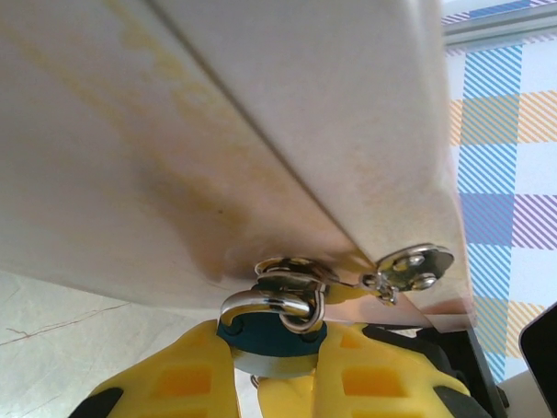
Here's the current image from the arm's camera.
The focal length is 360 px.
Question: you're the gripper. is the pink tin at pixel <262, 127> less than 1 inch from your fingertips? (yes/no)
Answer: no

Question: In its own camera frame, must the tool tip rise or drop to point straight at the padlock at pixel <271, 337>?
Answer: Up, in the camera frame.

